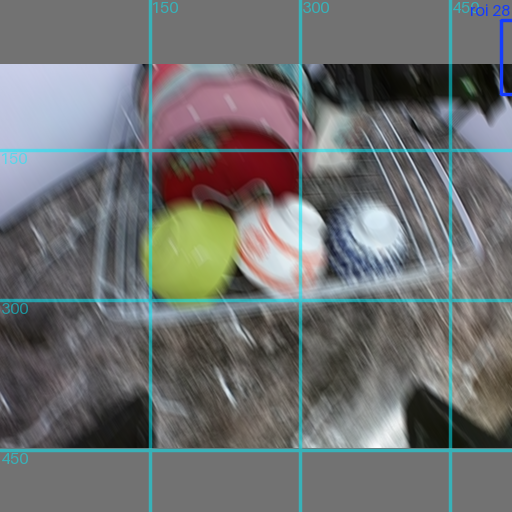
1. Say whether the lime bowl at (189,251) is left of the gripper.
Yep.
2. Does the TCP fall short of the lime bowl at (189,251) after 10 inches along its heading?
Nope.
